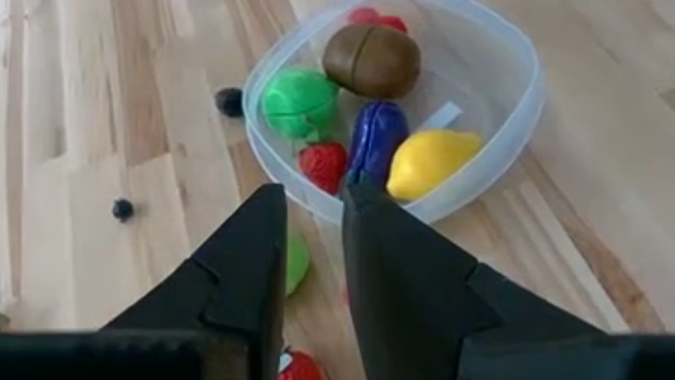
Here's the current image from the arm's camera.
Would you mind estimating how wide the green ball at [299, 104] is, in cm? I'd say 4.8 centimetres.
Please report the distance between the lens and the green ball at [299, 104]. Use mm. The green ball at [299, 104] sits about 381 millimetres away.
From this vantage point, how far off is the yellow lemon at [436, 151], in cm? The yellow lemon at [436, 151] sits about 33.0 centimetres away.
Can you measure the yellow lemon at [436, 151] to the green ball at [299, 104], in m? That's roughly 0.093 metres.
